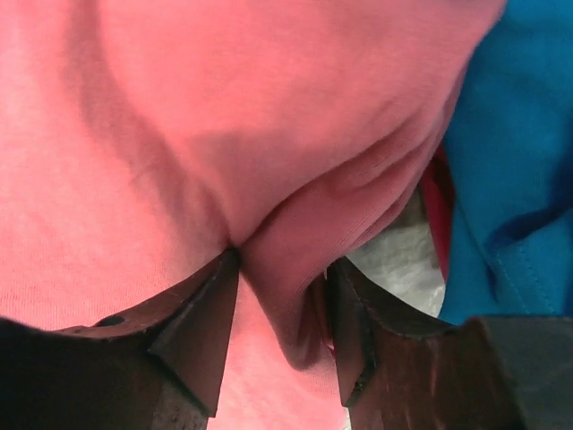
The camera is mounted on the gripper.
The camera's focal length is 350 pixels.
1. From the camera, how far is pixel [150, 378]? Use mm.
Roughly 63 millimetres.
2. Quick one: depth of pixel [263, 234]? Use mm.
About 125 millimetres.
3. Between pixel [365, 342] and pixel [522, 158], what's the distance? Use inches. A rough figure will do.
I'd say 2 inches.
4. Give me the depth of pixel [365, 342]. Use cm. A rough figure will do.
Somewhere near 7 centimetres.
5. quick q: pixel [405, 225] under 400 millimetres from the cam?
Yep
